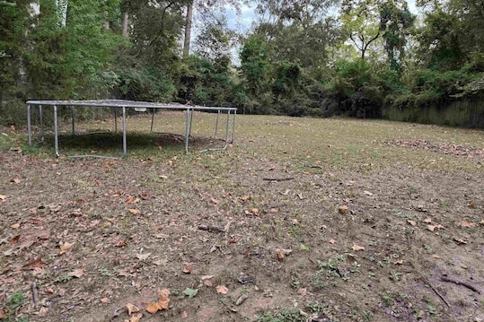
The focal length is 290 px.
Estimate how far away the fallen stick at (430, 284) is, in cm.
181.6
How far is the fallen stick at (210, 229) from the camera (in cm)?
244.1
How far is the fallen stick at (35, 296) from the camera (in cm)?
163.6
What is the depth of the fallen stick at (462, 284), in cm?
184.8
